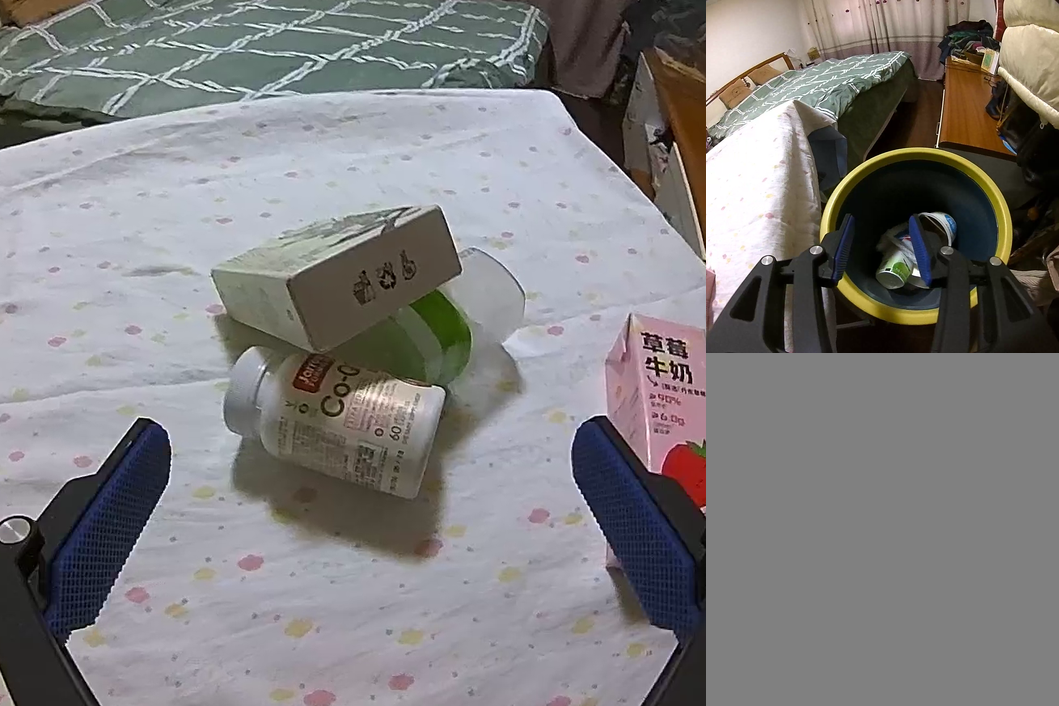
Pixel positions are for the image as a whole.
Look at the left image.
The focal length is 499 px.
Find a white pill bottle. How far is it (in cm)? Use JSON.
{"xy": [337, 420], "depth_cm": 17.9}
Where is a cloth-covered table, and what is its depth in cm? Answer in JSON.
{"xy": [128, 242], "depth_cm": 31.8}
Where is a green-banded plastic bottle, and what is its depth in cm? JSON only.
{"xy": [450, 324], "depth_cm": 21.4}
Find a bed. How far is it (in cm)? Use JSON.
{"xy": [248, 39], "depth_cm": 133.1}
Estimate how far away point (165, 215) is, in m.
0.342
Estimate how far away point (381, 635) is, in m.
0.154
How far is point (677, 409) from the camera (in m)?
0.185
